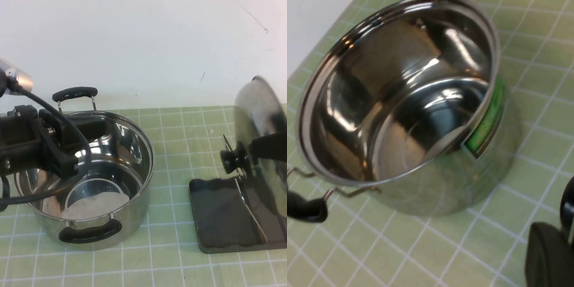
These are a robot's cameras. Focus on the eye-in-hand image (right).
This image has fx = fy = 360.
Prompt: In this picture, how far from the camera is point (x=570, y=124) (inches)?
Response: 15.6 in.

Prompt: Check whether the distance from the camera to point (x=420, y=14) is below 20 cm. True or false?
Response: False.

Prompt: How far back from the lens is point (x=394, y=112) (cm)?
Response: 49.4 cm.

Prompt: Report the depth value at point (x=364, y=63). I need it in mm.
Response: 455 mm.

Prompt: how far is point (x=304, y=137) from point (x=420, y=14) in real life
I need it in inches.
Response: 7.4 in.

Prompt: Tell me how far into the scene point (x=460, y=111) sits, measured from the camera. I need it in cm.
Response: 46.0 cm.

